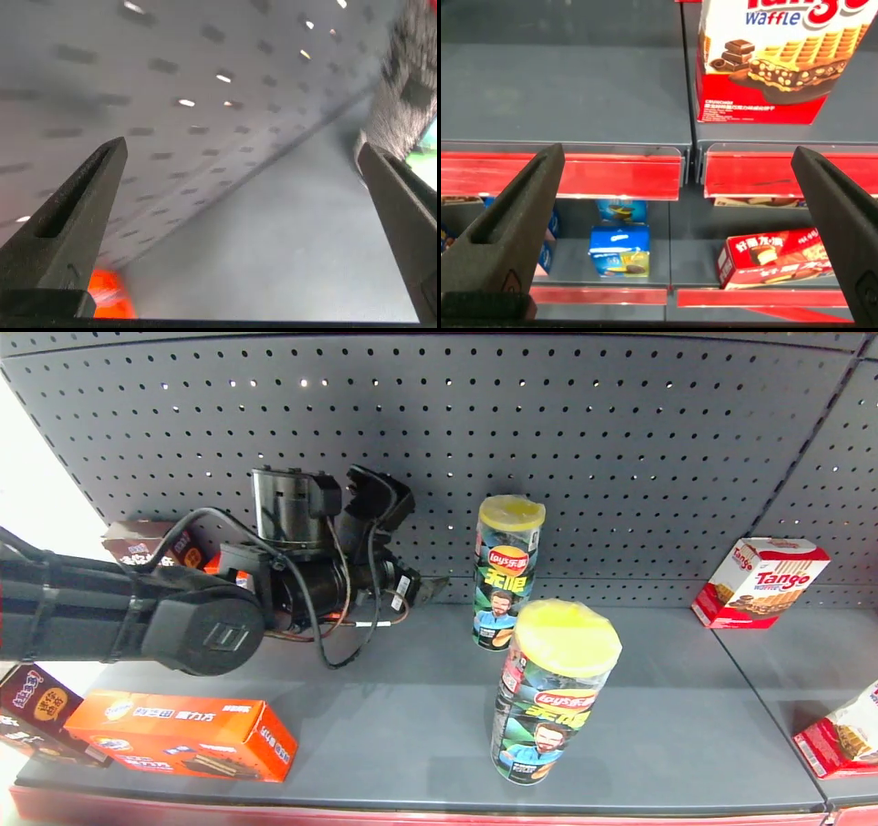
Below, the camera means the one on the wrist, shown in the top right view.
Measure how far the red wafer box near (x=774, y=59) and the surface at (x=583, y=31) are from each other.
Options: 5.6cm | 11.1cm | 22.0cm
22.0cm
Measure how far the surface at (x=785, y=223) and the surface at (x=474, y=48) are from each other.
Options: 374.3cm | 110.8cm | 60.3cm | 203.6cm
60.3cm
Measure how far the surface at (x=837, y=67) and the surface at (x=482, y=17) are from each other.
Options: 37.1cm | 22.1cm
37.1cm
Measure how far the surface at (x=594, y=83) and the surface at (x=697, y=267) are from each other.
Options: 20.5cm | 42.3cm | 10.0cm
42.3cm
